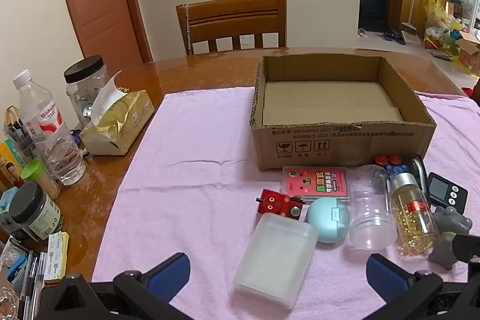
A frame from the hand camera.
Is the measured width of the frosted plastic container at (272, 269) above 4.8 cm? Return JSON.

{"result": true}

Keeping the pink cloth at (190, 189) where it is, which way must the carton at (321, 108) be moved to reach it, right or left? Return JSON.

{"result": "left"}

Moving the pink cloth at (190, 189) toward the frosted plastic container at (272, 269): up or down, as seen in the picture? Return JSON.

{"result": "down"}

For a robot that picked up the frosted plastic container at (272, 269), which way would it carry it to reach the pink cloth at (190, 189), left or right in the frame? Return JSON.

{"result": "left"}

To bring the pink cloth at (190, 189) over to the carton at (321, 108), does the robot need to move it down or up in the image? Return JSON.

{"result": "up"}

